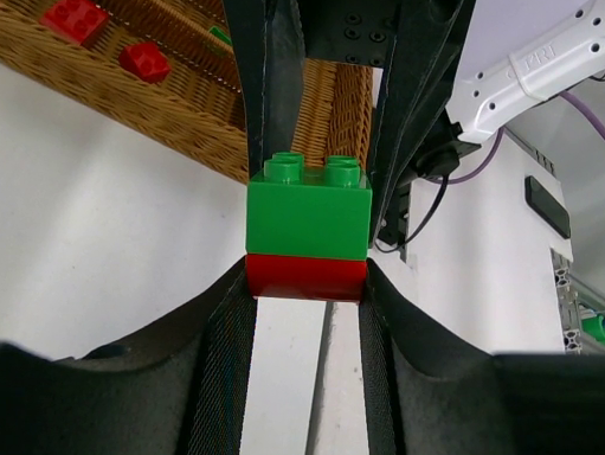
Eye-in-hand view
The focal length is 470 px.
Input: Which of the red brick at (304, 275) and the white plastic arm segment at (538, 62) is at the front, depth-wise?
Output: The red brick
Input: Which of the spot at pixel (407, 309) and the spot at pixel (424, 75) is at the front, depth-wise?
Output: The spot at pixel (407, 309)
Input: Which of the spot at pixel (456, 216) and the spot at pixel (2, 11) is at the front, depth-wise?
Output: The spot at pixel (2, 11)
